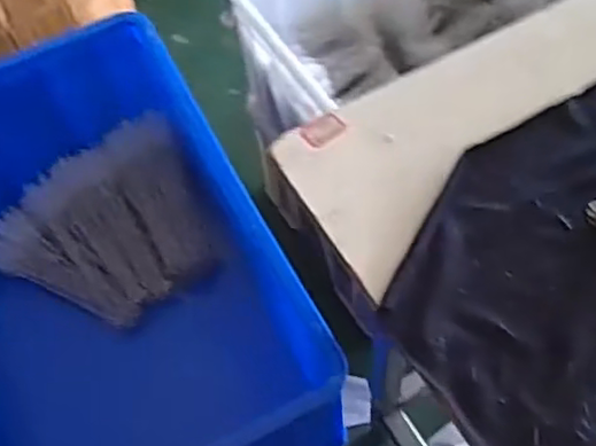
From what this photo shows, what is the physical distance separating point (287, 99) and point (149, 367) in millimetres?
400

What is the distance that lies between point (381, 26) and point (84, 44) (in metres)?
0.456

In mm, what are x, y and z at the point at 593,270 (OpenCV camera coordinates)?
(223, 36, 552)

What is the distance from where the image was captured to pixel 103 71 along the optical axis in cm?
106.0

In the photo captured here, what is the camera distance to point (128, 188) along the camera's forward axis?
1.076m

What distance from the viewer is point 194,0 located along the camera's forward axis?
5.687 feet

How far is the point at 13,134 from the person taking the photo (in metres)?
1.040

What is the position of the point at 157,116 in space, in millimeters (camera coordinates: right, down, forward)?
(-205, -155, 1115)

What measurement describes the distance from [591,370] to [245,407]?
1.455 ft

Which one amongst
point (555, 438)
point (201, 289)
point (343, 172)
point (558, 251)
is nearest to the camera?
point (555, 438)

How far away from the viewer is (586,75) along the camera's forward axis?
2.150ft

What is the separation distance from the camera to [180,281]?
1025 millimetres

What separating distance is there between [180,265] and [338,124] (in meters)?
0.463

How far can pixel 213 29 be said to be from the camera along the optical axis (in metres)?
1.690

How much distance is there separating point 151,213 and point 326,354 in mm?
438

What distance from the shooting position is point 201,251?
1031 millimetres

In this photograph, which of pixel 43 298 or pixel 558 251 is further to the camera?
pixel 43 298

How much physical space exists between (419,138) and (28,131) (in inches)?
24.87

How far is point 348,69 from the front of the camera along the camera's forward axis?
43.96 inches

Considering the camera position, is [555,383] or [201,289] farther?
[201,289]

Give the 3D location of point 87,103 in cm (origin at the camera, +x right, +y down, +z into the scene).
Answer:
(-29.5, -16.6, 107.6)

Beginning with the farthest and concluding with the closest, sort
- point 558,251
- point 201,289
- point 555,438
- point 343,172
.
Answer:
point 201,289
point 343,172
point 558,251
point 555,438

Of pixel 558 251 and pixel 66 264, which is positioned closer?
pixel 558 251
